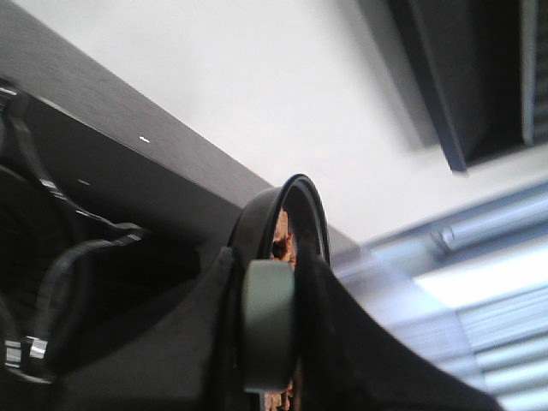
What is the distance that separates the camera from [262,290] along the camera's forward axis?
0.10 metres

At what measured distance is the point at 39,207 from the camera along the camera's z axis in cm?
28.1

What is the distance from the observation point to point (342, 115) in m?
0.66

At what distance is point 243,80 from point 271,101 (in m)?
0.06

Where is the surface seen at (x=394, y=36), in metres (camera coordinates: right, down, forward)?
(0.151, -0.190, 0.533)

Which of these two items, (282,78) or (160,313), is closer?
(160,313)

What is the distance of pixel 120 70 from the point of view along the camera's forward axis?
0.50 m

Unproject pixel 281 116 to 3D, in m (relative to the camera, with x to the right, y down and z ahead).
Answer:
(0.010, -0.106, 0.635)

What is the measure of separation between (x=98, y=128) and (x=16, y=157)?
0.593ft

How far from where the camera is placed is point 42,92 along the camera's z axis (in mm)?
393

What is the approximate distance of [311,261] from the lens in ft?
0.36

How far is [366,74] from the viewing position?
588 mm

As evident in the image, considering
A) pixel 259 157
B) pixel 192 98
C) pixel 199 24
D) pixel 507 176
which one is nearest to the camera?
pixel 199 24

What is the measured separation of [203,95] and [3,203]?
1.118 feet

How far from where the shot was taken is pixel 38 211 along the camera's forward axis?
0.28 meters

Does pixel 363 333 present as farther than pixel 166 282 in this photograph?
No

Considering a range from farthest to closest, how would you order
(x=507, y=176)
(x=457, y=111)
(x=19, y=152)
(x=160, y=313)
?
(x=507, y=176)
(x=457, y=111)
(x=160, y=313)
(x=19, y=152)

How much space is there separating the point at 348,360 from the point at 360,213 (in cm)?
98.1

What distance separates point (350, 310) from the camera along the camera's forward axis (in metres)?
0.09

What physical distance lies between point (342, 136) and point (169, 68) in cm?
32.3

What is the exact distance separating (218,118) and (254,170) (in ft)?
0.55

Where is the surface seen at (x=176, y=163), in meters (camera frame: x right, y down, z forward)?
(-0.128, -0.030, 0.549)
